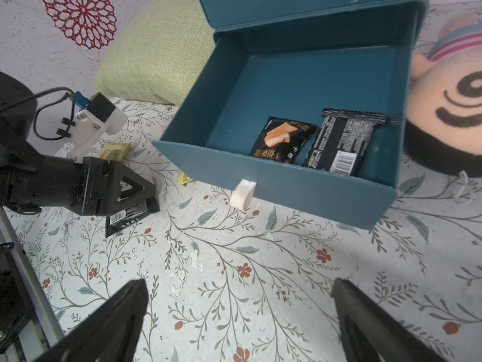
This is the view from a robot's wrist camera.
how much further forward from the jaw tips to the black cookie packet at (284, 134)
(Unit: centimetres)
roughly 12.6 cm
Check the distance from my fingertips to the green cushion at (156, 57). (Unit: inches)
roughly 14.7 in
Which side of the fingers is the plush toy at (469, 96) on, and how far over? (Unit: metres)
0.186 m right
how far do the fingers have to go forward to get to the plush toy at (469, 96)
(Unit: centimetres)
roughly 11.3 cm
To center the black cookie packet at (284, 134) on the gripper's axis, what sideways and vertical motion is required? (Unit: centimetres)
4.2 cm right, then 3.6 cm up
